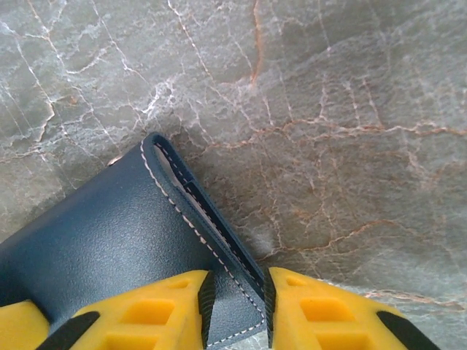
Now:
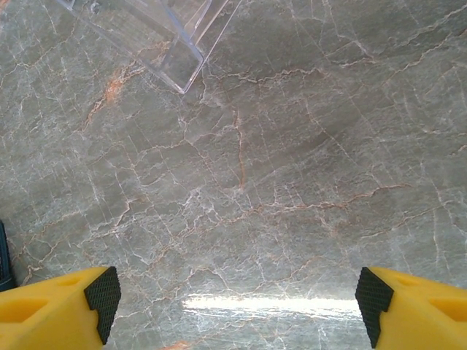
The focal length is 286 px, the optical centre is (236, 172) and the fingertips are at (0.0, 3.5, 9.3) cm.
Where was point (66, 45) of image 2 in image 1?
out of view
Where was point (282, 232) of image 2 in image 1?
[324, 173]
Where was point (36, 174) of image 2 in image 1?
out of view
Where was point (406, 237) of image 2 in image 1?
out of view
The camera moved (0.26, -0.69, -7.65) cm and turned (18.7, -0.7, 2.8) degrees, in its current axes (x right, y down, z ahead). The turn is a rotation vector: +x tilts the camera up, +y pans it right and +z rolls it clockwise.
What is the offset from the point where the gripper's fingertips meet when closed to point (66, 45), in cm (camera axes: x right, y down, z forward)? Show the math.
Match in image 1: out of view, so can't triangulate
Depth by eye ≈ 18.7 cm
Right of the camera ≈ -11.3 cm
Down from the camera ≈ -8.4 cm
From the fingertips = (right, down, depth) - fingertips = (-11.3, -8.4, 18.7) - (0.0, 3.5, 9.3) = (-11.3, -11.9, 9.4) cm
Would closing now pinch that exact spot? no
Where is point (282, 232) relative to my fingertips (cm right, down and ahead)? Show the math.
Match in image 1: (324, 173)
Lens distortion: small
With the camera's turn undone = (324, 173) rotated by (-18.7, 0.7, -2.8) degrees = (335, 265)
Disparity in x = 335 - 282 = 53 px
Pixels from centre = 335 - 236 = 99 px
Depth = (focal length * move right - pixels from centre * move ahead) / disparity = (286 * 0.26 - 99 * (-7.65)) / 53 = (74.36 - (-757.35)) / 53 = 831.71 / 53 = 15.7 cm
Right of the camera = (x - centre x) * depth / focal length = (282 - 236) * 15.7 / 286 = 2.5 cm
Down from the camera = (y - centre y) * depth / focal length = (232 - 172) * 15.7 / 286 = 3.3 cm
From the fingertips = (right, down, depth) - fingertips = (2.5, 3.3, 15.7) - (0.0, 3.5, 9.3) = (2.5, -0.2, 6.4) cm
Would closing now pinch that exact spot? no
